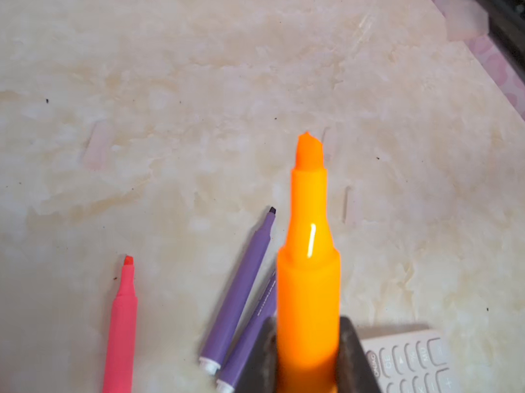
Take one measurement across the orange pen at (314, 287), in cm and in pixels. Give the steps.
Actual size ≈ 1.4 cm
Endpoints: (277, 287), (340, 287)
Size in pixels = 340 − 277 = 63 px
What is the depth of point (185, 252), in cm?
25.3
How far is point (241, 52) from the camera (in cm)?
38.6
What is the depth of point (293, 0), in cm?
48.4
